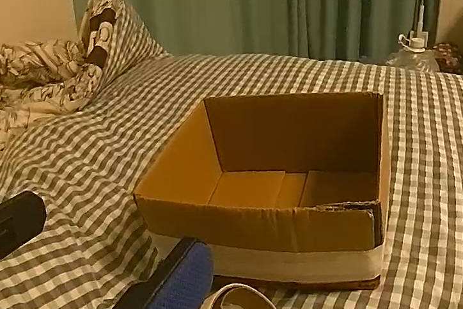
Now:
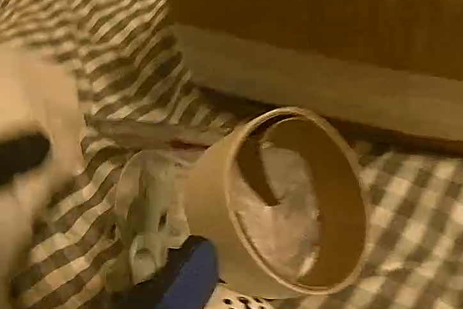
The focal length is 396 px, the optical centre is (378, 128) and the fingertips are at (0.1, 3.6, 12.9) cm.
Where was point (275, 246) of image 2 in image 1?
out of view
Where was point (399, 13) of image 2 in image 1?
[278, 224]
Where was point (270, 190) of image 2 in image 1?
out of view
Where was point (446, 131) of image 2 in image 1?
[325, 278]
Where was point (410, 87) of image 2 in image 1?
[296, 259]
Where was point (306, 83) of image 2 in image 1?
[237, 263]
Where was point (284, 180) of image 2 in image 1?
out of view
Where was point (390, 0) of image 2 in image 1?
[272, 219]
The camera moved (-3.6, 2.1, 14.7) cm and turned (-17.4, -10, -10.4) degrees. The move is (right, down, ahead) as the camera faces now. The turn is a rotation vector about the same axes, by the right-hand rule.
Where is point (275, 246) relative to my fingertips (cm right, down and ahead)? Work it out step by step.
Match in image 1: out of view, so can't triangulate
Depth ≈ 18.1 cm
Right of the camera ≈ -5.0 cm
Down from the camera ≈ 5.7 cm
From the fingertips = (right, down, depth) − fingertips = (-5.0, 5.7, 18.1) − (0.1, 3.6, 12.9) = (-5.1, 2.1, 5.2) cm
Would closing now pinch that exact spot? no
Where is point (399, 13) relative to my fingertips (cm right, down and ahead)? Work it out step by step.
Match in image 1: (278, 224)
Lens distortion: too large to triangulate
Depth ≈ 15.9 cm
Right of the camera ≈ 0.9 cm
Down from the camera ≈ -4.8 cm
From the fingertips = (right, down, depth) − fingertips = (0.9, -4.8, 15.9) − (0.1, 3.6, 12.9) = (0.8, -8.4, 3.0) cm
Would closing now pinch that exact spot? no
